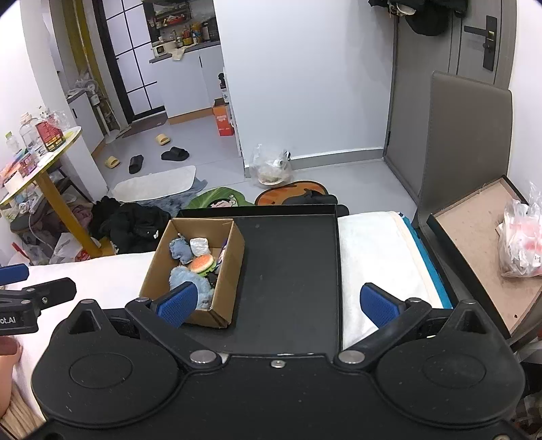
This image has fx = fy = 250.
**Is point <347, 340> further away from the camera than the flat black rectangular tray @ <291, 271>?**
nope

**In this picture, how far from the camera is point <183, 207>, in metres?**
1.418 metres

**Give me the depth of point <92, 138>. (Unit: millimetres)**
2146 millimetres

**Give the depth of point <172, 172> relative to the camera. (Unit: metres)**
1.688 metres

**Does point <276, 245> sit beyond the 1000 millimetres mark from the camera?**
nope

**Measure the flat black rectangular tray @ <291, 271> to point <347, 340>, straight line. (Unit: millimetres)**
187 millimetres

